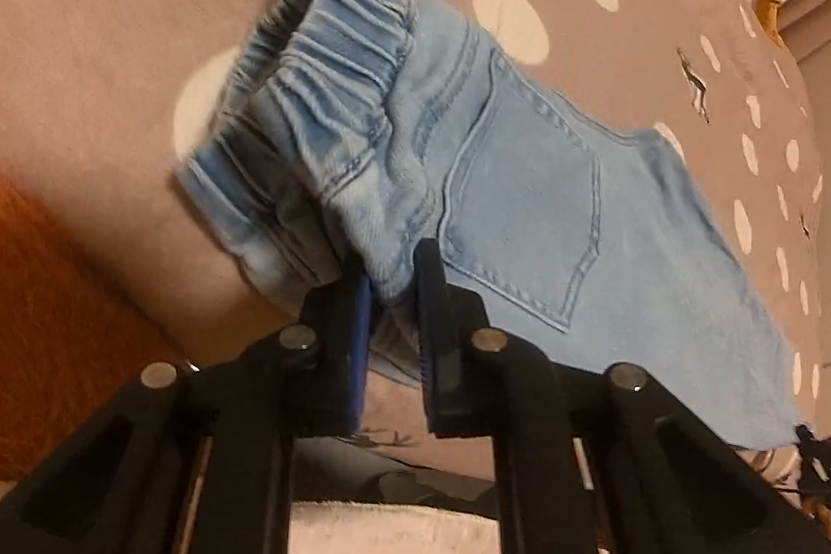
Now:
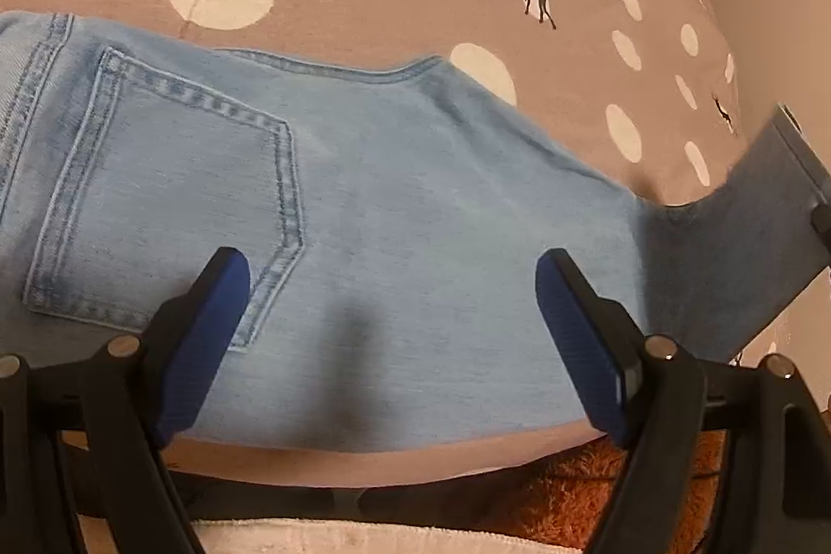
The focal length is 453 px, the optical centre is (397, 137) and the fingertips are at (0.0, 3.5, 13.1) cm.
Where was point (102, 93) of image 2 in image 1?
[495, 83]
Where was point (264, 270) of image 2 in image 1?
[577, 267]
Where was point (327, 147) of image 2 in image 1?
[613, 182]
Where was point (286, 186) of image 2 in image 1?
[597, 203]
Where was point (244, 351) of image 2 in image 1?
[564, 330]
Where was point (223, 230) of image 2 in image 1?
[561, 226]
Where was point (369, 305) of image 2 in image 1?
[621, 314]
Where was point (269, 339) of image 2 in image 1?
[575, 323]
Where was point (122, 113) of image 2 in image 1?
[503, 106]
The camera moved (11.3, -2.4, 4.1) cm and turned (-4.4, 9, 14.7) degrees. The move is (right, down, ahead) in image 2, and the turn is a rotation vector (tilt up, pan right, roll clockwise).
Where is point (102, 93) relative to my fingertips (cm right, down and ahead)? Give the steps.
Same point in image 1: (495, 83)
Lens distortion: too large to triangulate
Depth ≈ 14.1 cm
Right of the camera ≈ -10.9 cm
Down from the camera ≈ -1.6 cm
Offset = (right, down, depth) - fingertips = (-10.9, -1.6, 14.1) - (0.0, 3.5, 13.1) = (-10.9, -5.1, 1.0) cm
Between the fingers? no
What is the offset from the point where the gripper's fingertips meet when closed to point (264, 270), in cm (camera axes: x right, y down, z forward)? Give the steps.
Same point in image 1: (577, 267)
Lens distortion: too large to triangulate
Depth ≈ 16.9 cm
Right of the camera ≈ -5.3 cm
Down from the camera ≈ 5.3 cm
Offset = (right, down, depth) - fingertips = (-5.3, 5.3, 16.9) - (0.0, 3.5, 13.1) = (-5.3, 1.8, 3.8) cm
Between the fingers? no
